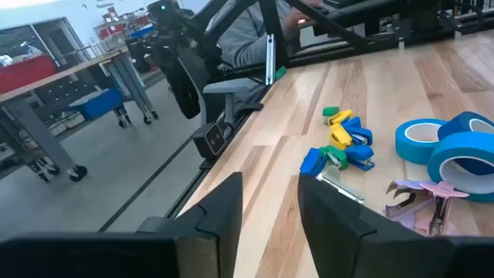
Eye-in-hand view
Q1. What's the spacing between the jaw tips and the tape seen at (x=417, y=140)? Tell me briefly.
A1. 278mm, roughly.

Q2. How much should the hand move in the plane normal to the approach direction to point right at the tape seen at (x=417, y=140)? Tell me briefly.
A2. Move 197mm to the right and 51mm down.

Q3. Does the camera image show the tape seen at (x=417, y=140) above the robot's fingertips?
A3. Yes.

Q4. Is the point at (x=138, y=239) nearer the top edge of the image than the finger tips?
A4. No.

